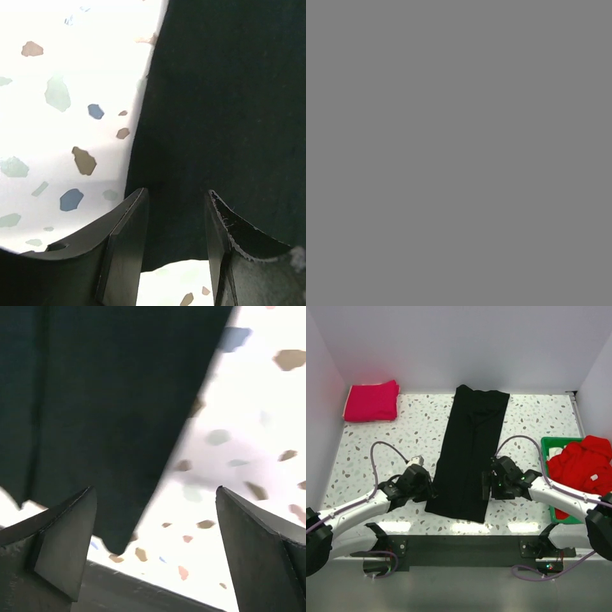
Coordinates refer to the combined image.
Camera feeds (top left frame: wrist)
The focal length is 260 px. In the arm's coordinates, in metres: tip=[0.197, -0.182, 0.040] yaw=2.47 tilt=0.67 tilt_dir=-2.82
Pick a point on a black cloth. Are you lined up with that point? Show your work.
Black cloth: at (258, 109)
Going straight down, the gripper lands at: (159, 175)
Gap right in the picture ≈ 0.079 m
Gap up in the picture ≈ 0.042 m
Picture right, in the arm's axes = (cos(yaw), sin(yaw)) = (cos(2.47), sin(2.47)) = (-0.783, 0.622)
Picture up, in the arm's axes = (-sin(yaw), cos(yaw)) = (-0.622, -0.783)
Move = gap right × picture right + gap up × picture up = 0.079 × (-0.783, 0.622) + 0.042 × (-0.622, -0.783) = (-0.088, 0.016) m
Goal = tip + move = (0.197, -0.182) + (-0.088, 0.016) = (0.109, -0.166) m
Distance to move = √((-0.088)² + 0.016²) = 0.089 m
Lined up (within 0.02 m)? 0.089 ≥ 0.02, so no
